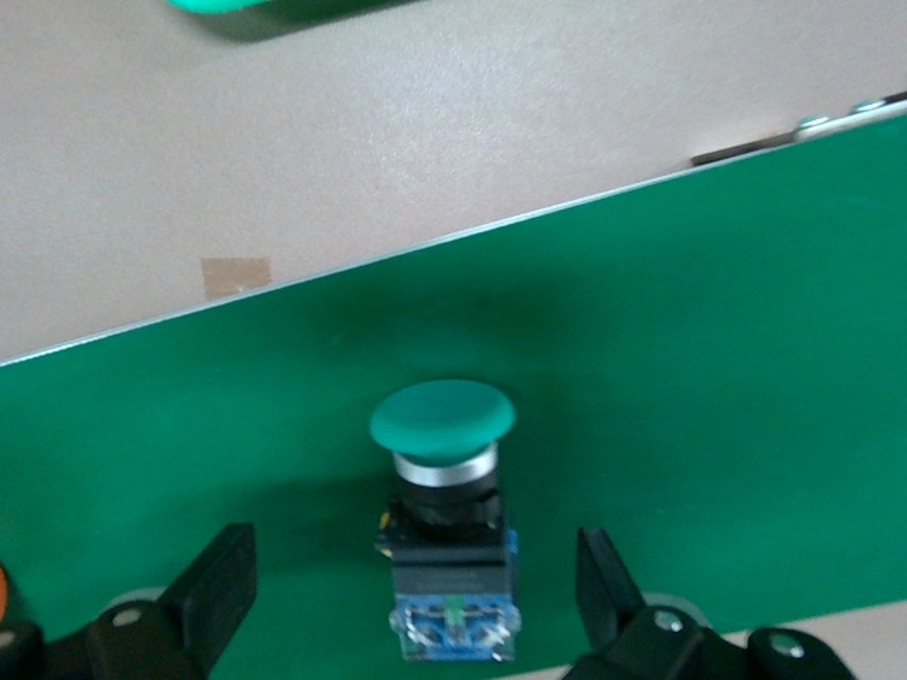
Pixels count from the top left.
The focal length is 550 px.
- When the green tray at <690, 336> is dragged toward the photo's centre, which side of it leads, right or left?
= left
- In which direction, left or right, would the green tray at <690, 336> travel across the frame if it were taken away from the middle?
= right
